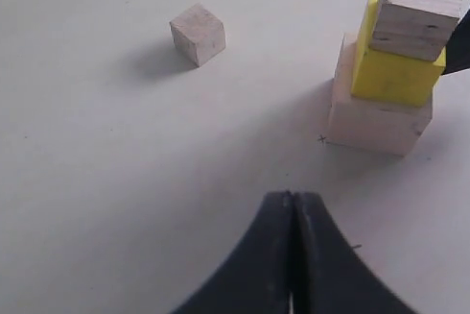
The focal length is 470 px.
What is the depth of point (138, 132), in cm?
45.5
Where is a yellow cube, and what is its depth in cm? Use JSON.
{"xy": [387, 77], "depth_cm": 36.7}
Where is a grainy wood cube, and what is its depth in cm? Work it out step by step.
Pixel: (199, 34)
Edges: (182, 12), (214, 55)
Size in the image = √((214 − 182)² + (55 − 12)²) = 54 px
Real size ≈ 5.3 cm
Depth = focal length × real size / size in the image = 470 × 5.3 / 54 = 46.1 cm
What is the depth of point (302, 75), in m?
0.50
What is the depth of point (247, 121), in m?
0.47
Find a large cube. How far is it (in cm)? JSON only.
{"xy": [371, 125], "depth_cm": 41.7}
